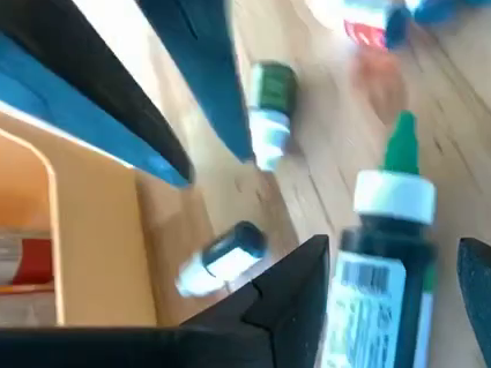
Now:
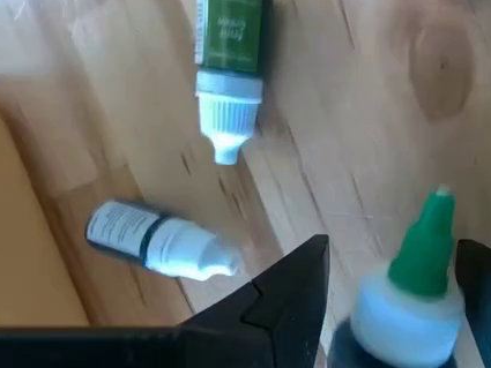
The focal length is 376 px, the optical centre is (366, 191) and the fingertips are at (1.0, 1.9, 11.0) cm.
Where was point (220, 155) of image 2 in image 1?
[264, 163]
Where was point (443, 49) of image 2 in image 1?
[387, 83]
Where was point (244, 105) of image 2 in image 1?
[279, 132]
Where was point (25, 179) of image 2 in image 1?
[137, 221]
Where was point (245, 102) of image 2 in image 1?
[280, 128]
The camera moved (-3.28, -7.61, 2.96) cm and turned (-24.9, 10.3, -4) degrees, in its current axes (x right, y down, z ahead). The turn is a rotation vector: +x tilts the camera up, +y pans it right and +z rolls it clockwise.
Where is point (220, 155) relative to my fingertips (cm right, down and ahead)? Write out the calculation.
Match in image 1: (264, 163)
Lens distortion: small
Without the rotation = (264, 163) rotated by (24.9, -10.3, 4) degrees = (173, -41)
Parallax in y = -41 - 155 = -196 px
Pixels from centre = -41 - 191 = -232 px
Depth = (focal length * move down - pixels from centre * move ahead) / parallax = (376 * (-7.61) - (-232) * 2.96) / (-196) = (-2861.36 - (-686.72)) / (-196) = -2174.64 / (-196) = 11.1 cm
Right of the camera = (x - centre x) * depth / focal length = (220 - 366) * 11.1 / 376 = -4.3 cm
Down from the camera = (y - centre y) * depth / focal length = (155 - 191) * 11.1 / 376 = -1.1 cm
Offset = (right, down, depth) - fingertips = (-4.3, -1.1, 11.1) - (1.0, 1.9, 11.0) = (-5.3, -3.0, 0.1) cm
Between the fingers? no
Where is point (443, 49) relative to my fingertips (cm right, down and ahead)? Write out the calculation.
Match in image 1: (387, 83)
Lens distortion: small
Without the rotation = (387, 83) rotated by (24.9, -10.3, 4) degrees = (331, -137)
Parallax in y = -137 - 49 = -186 px
Pixels from centre = -137 - 191 = -328 px
Depth = (focal length * move down - pixels from centre * move ahead) / parallax = (376 * (-7.61) - (-328) * 2.96) / (-186) = (-2861.36 - (-970.88)) / (-186) = -1890.48 / (-186) = 10.2 cm
Right of the camera = (x - centre x) * depth / focal length = (443 - 366) * 10.2 / 376 = 2.1 cm
Down from the camera = (y - centre y) * depth / focal length = (49 - 191) * 10.2 / 376 = -3.9 cm
Offset = (right, down, depth) - fingertips = (2.1, -3.9, 10.2) - (1.0, 1.9, 11.0) = (1.1, -5.8, -0.8) cm
Between the fingers? no
